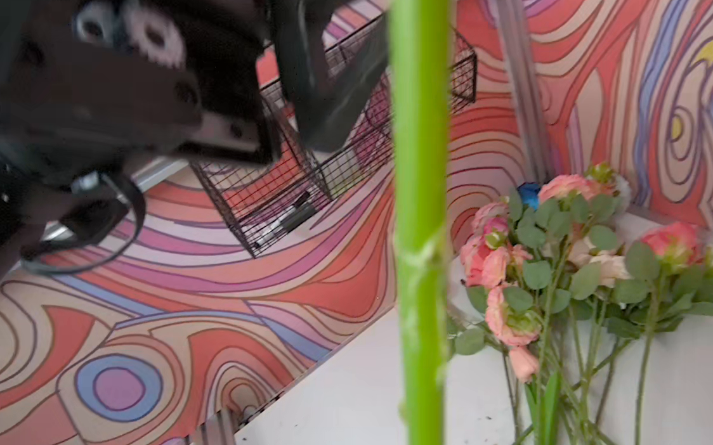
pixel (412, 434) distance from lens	2.3 in
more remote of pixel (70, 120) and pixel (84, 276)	Pixel (84, 276)
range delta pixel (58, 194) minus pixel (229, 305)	-19.1 in
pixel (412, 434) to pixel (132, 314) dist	26.2 in
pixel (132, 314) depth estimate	25.1 in
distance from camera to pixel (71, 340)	24.4 in
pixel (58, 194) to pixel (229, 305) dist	19.9 in
